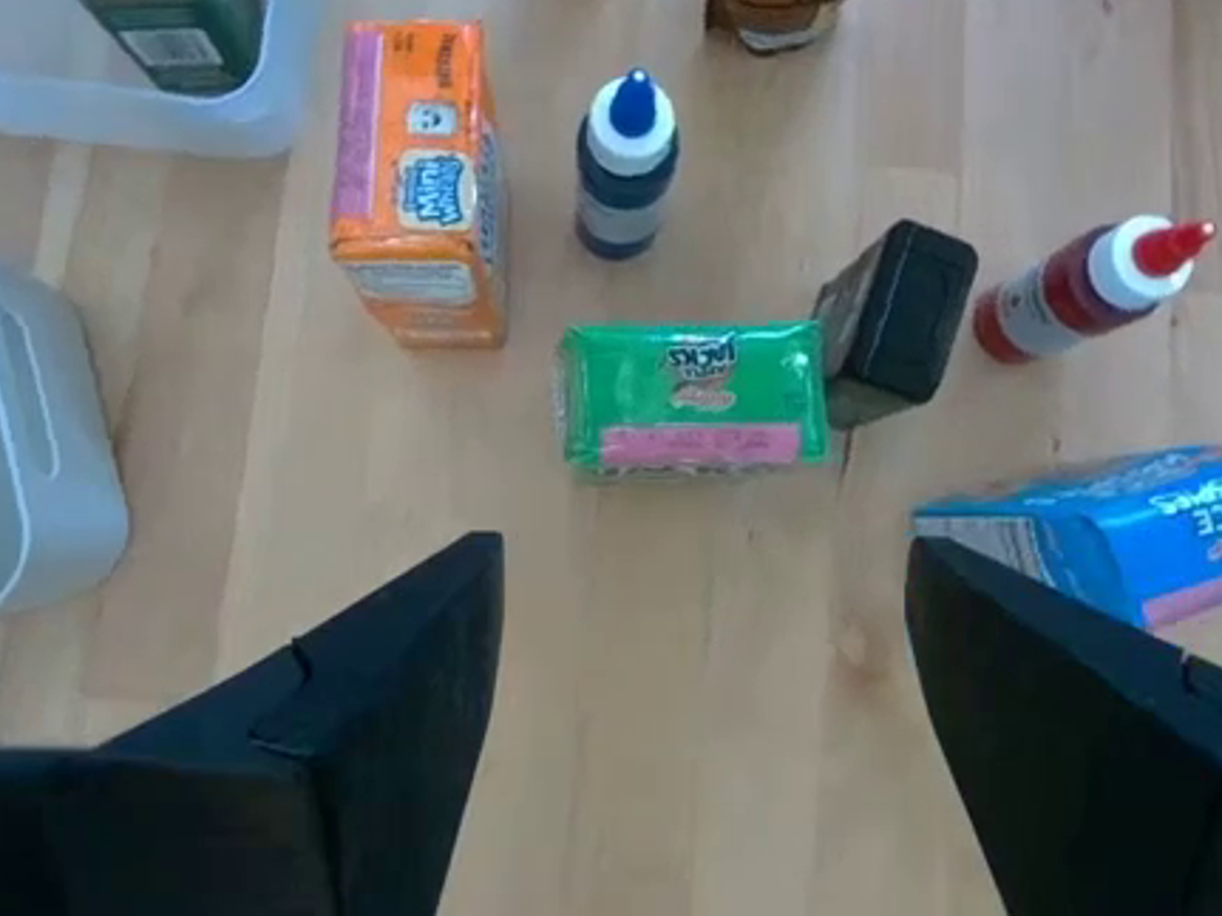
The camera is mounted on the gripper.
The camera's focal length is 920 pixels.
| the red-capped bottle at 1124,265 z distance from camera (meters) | 0.290 |
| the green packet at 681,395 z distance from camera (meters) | 0.245 |
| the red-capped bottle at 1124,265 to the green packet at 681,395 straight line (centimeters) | 15.6 |
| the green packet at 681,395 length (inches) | 2.9 |
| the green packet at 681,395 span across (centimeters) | 3.9 |
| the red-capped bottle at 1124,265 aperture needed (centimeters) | 3.2 |
